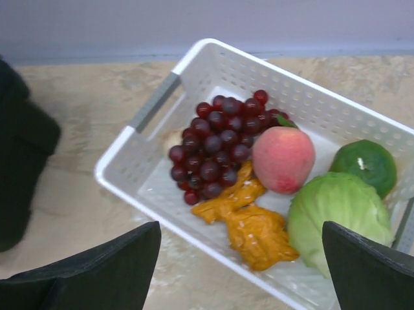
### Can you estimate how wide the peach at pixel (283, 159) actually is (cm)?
6.9 centimetres

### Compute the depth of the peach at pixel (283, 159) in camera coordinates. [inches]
11.6 inches

